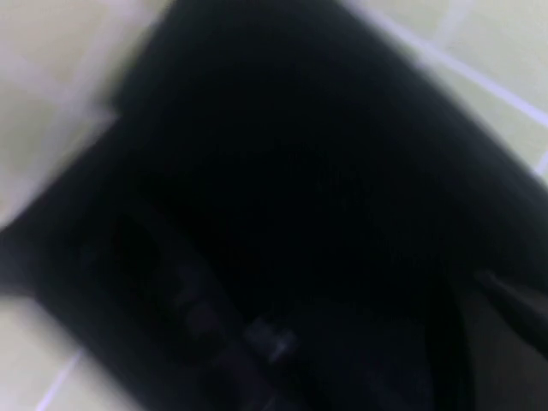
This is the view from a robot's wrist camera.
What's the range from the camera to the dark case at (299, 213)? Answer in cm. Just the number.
17.5
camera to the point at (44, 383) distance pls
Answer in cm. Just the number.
19.4
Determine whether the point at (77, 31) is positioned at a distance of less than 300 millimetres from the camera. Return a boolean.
true
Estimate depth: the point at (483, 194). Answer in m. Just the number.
0.168
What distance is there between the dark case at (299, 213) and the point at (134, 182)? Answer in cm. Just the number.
5.9
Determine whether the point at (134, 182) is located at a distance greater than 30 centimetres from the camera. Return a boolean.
false
